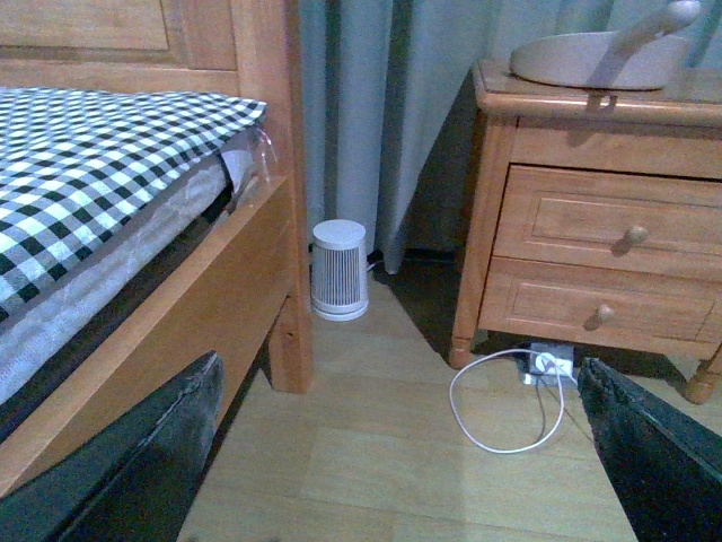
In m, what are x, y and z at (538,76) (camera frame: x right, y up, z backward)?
(0.253, 0.285, -0.634)

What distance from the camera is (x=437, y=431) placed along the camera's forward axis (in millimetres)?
752

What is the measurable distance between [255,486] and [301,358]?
20.5cm

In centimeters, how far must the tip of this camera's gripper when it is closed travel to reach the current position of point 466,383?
78.9

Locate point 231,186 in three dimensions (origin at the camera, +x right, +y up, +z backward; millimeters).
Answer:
(-133, 94, -466)

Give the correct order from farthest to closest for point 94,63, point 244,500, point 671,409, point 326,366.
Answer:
point 326,366 → point 244,500 → point 94,63 → point 671,409

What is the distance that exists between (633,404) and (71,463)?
0.314ft

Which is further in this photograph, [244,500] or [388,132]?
[388,132]

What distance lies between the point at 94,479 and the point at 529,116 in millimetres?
636

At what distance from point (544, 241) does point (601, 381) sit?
634mm

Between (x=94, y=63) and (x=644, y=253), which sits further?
(x=644, y=253)

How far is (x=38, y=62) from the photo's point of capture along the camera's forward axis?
53.5 centimetres

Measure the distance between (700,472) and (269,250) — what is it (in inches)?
18.53

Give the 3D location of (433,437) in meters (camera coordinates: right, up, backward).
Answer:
(0.121, -0.264, -0.741)

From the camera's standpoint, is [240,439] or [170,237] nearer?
[170,237]

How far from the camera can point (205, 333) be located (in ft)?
1.229

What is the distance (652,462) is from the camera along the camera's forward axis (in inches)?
3.10

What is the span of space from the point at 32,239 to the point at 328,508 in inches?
21.66

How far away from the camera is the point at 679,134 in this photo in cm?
57.0

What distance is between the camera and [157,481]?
0.248 ft

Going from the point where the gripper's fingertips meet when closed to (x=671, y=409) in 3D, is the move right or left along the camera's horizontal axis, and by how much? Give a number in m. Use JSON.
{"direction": "right", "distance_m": 0.048}

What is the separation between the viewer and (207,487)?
0.656 m

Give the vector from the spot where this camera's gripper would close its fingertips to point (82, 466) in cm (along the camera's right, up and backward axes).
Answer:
(-5.0, -0.7, 3.6)

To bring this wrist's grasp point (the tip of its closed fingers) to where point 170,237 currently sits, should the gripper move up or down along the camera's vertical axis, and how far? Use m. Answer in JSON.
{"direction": "up", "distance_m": 0.053}

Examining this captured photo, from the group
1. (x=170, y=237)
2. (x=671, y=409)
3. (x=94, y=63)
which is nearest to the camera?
(x=671, y=409)

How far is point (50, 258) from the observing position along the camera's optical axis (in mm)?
241

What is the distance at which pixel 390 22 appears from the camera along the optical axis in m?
0.848
